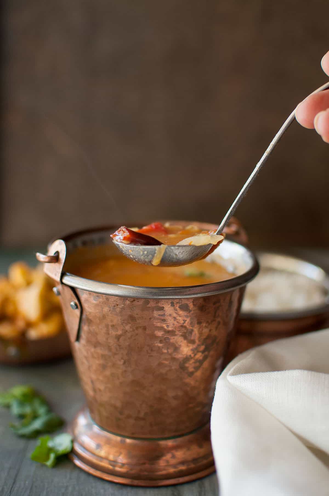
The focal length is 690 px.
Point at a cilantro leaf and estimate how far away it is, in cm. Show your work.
Pixel: (38, 425)
Opposite edges: (13, 431), (62, 420)
Apparent size = √((62 - 13)² + (431 - 420)²) = 50 px
True size ≈ 3.2 cm
Distance from the camera = focal length × true size / apparent size = 690 × 3.2 / 50 = 44.2 cm
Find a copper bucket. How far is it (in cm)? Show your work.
Pixel: (146, 365)
Opposite edges: (116, 228), (150, 484)
Apparent size = √((150 - 116)² + (484 - 228)²) = 258 px
True size ≈ 14.8 cm
Distance from the camera = focal length × true size / apparent size = 690 × 14.8 / 258 = 39.6 cm
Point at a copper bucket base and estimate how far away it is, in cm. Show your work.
Pixel: (140, 455)
Opposite edges: (74, 447), (213, 463)
Apparent size = √((213 - 74)² + (463 - 447)²) = 140 px
True size ≈ 8.3 cm
Distance from the camera = focal length × true size / apparent size = 690 × 8.3 / 140 = 40.9 cm
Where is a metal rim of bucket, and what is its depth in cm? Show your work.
Pixel: (158, 290)
Opposite edges: (64, 269), (251, 279)
Apparent size = √((251 - 64)² + (279 - 269)²) = 187 px
True size ≈ 10.1 cm
Distance from the camera = focal length × true size / apparent size = 690 × 10.1 / 187 = 37.3 cm
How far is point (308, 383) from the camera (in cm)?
35.2
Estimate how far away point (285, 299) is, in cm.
58.4
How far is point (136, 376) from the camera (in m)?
0.389
